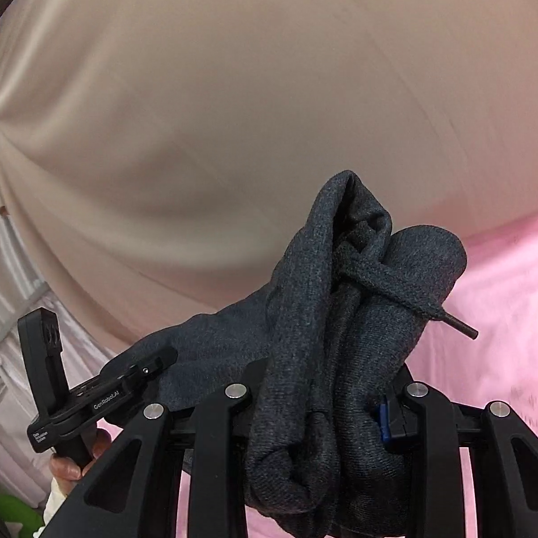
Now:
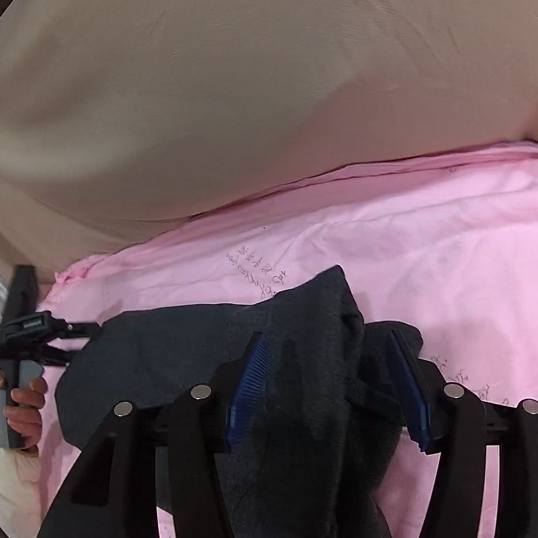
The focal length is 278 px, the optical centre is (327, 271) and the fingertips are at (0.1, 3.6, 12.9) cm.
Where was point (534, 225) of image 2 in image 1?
out of view
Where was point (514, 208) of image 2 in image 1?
out of view
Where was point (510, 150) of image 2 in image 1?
out of view
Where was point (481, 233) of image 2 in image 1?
out of view
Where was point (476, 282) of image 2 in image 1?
out of view
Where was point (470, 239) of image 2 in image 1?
[533, 299]
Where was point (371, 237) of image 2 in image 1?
[462, 307]
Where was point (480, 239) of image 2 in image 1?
out of view
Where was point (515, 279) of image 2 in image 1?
out of view
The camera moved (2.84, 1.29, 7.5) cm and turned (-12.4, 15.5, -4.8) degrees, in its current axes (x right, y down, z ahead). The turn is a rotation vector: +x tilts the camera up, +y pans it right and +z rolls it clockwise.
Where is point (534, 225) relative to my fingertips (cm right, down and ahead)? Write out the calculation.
Match in image 1: out of view, so can't triangulate
Estimated depth ≈ 17.1 cm
Right of the camera ≈ 16.2 cm
Down from the camera ≈ -3.6 cm
Offset = (right, down, depth) - fingertips = (16.2, -3.6, 17.1) - (0.1, 3.6, 12.9) = (16.1, -7.2, 4.2) cm
Between the fingers? no
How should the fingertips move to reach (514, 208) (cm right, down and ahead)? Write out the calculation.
Match in image 1: out of view, so can't triangulate
Estimated depth ≈ 18.3 cm
Right of the camera ≈ 15.1 cm
Down from the camera ≈ -5.1 cm
Offset = (right, down, depth) - fingertips = (15.1, -5.1, 18.3) - (0.1, 3.6, 12.9) = (15.0, -8.7, 5.4) cm
Between the fingers? no
